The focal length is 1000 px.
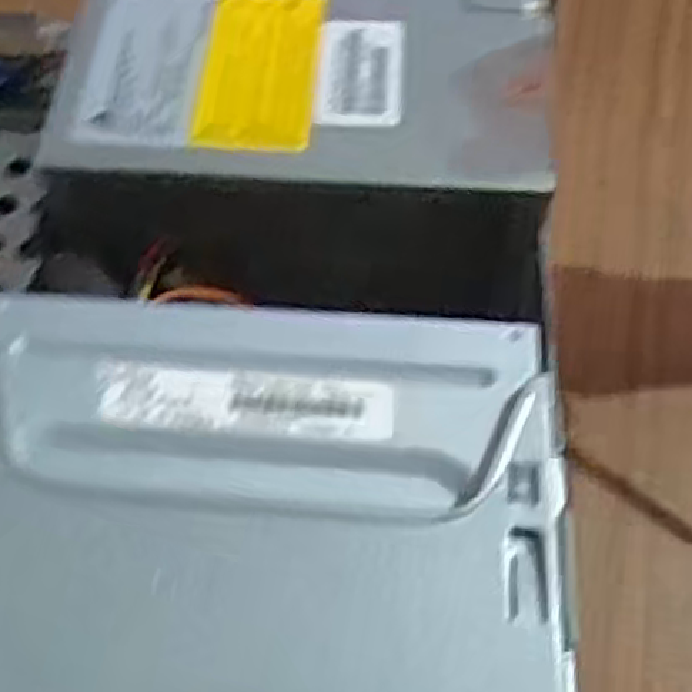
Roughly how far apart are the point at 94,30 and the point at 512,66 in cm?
13.1

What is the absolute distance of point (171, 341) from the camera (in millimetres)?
259

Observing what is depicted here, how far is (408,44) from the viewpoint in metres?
0.31

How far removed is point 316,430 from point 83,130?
0.390 ft

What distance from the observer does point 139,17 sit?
312 millimetres

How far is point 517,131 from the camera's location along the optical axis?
11.53 inches

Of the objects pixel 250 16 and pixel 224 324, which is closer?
pixel 224 324

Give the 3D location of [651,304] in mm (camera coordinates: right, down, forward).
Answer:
(109, -15, 373)

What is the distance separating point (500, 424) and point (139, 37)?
0.547ft

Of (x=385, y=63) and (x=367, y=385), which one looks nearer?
(x=367, y=385)

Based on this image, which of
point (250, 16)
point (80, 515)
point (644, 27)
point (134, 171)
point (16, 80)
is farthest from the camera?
point (644, 27)

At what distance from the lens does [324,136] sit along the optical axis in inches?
11.43

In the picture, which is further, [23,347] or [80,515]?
[23,347]

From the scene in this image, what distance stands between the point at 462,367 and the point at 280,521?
6.3 cm

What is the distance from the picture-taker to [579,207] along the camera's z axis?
395mm

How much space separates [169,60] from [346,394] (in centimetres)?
12.9

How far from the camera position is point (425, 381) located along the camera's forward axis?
0.832ft

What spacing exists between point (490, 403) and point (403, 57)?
118mm

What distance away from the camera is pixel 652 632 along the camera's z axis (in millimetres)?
311

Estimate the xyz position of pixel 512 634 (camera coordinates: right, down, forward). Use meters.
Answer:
(0.035, 0.061, 0.219)

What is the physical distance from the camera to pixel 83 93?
0.966 feet

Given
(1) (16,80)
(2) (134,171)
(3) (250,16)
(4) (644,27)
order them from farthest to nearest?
(4) (644,27)
(1) (16,80)
(3) (250,16)
(2) (134,171)

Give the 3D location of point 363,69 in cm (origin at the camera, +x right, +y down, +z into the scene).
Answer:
(0.5, -8.5, 30.5)
